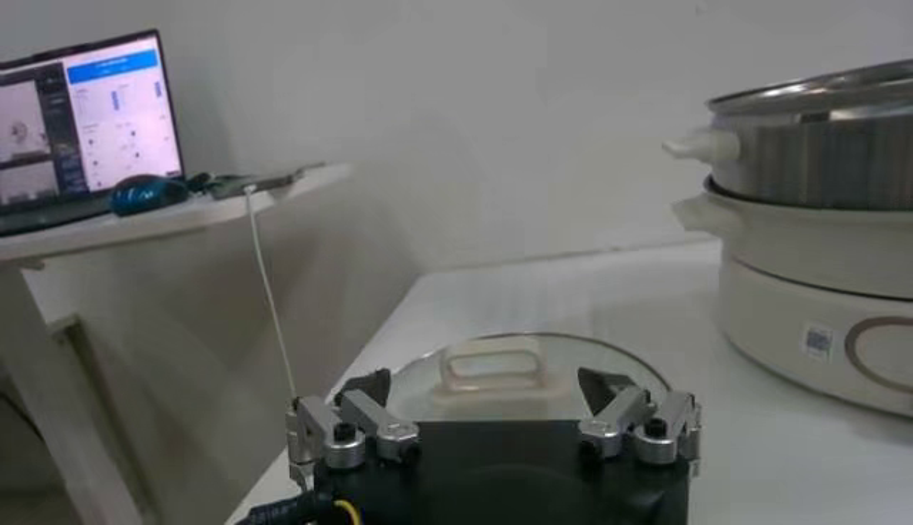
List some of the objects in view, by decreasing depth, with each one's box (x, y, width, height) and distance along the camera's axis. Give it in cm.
laptop: [0, 30, 184, 205]; 75.1 cm
white desk: [0, 165, 350, 360]; 71.7 cm
blue computer mouse: [110, 174, 80, 43]; 48.2 cm
glass pot lid: [387, 332, 283, 89]; 39.2 cm
white electric cooker: [719, 257, 194, 160]; 31.1 cm
white desk: [227, 243, 686, 282]; 31.1 cm
stainless steel steamer pot: [663, 60, 250, 150]; 28.5 cm

